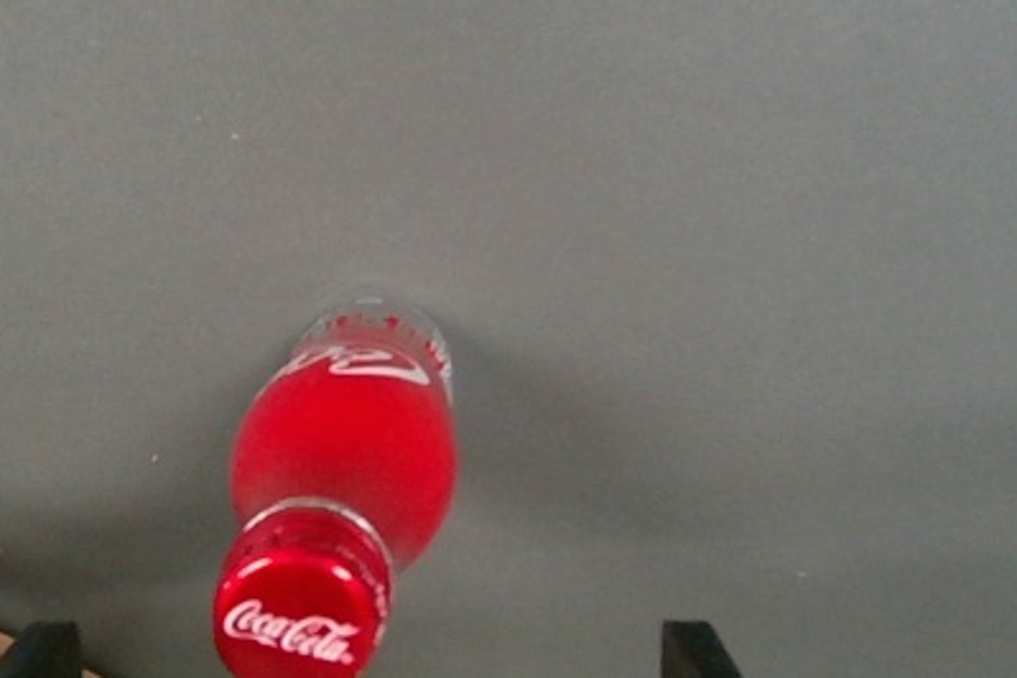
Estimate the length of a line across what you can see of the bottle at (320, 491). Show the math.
Real size ≈ 4.8 cm
Endpoints: (235, 449), (426, 545)
Size in the image = √((426 - 235)² + (545 - 449)²) = 214 px
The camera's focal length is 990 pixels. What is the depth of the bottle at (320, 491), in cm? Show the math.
Depth = focal length × real size / size in the image = 990 × 4.8 / 214 = 22.2 cm
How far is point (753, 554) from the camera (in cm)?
35.7
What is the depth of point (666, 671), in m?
0.13
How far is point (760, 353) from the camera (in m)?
0.34
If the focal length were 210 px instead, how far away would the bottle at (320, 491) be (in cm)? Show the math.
Depth = focal length × real size / size in the image = 210 × 4.8 / 214 = 4.7 cm
